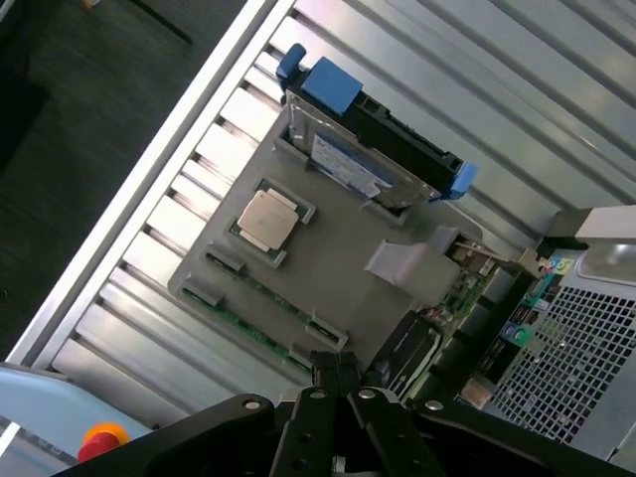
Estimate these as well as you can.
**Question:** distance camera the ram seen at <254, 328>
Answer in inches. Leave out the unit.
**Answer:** 13.8

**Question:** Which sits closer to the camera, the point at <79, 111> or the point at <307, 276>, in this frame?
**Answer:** point at <307, 276>

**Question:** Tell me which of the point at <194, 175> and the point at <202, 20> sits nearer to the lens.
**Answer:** point at <194, 175>

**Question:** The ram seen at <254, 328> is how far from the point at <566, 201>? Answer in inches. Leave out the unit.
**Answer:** 12.5

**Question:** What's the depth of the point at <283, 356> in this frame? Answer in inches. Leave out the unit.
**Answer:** 13.2

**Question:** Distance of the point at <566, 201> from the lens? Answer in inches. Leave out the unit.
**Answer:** 14.6

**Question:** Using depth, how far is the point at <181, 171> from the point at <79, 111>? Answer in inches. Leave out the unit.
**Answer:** 42.2

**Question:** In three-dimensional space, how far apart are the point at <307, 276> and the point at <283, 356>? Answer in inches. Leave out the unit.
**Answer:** 2.8

